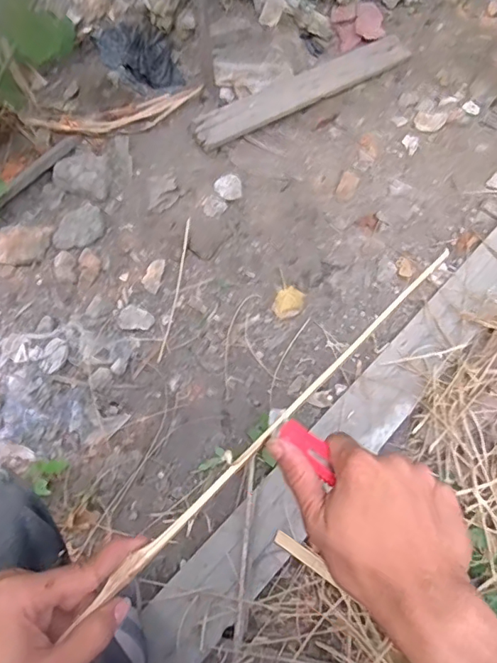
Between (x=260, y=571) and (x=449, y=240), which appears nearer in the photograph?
(x=260, y=571)

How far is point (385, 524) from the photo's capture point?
30.7 cm

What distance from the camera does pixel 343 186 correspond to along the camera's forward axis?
109.6 cm

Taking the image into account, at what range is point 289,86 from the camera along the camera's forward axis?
1.173 m

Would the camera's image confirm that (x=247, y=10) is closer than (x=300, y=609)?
No

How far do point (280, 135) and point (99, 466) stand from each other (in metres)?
0.819

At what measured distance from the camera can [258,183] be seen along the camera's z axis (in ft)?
3.609

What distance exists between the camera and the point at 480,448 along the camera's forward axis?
813mm

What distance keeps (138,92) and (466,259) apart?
86.6 cm

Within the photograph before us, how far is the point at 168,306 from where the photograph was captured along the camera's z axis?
3.315ft

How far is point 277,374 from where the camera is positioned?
0.926 m

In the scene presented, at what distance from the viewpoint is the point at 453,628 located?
10.78 inches

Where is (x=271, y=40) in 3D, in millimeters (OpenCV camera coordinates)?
(58, -726, 1235)

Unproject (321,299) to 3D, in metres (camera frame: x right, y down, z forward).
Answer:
(0.148, -0.066, 1.003)

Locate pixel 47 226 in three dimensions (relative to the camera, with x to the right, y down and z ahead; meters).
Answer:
(-0.438, -0.230, 1.081)

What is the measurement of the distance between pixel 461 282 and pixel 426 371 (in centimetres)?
22.3

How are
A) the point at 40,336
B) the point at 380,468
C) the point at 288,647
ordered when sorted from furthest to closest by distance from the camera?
the point at 40,336 > the point at 288,647 > the point at 380,468

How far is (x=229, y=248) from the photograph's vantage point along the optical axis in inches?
41.77

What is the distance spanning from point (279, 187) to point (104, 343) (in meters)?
0.509

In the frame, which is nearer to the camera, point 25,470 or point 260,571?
point 260,571

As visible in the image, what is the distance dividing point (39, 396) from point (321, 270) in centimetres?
60.3

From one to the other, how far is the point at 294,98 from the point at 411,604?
1134 millimetres

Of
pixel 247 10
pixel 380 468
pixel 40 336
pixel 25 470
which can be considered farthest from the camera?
pixel 247 10
